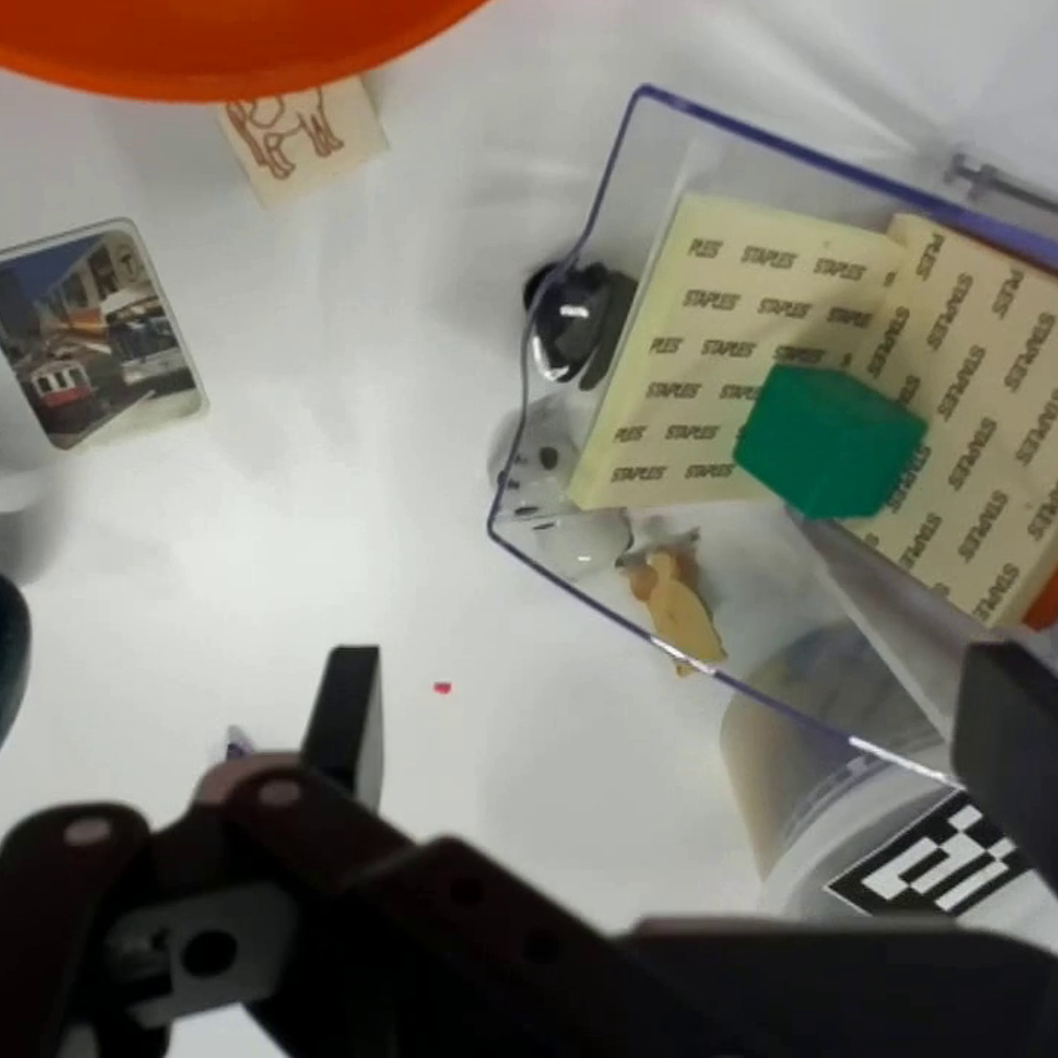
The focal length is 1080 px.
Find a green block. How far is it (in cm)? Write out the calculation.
Position in the image: (829, 444)
Edges: (756, 404), (901, 486)
Span in the image = sqrt((901 - 756)^2 + (486 - 404)^2) = 167 px
Actual span: about 4.3 cm
Distance from the camera = focal length * actual span / span in the image = 1080 * 4.3 / 167 = 27.8 cm
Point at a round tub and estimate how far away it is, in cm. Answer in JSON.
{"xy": [926, 869], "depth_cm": 32.5}
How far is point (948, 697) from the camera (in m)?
0.265
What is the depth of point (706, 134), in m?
0.270
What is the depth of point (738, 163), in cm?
27.6
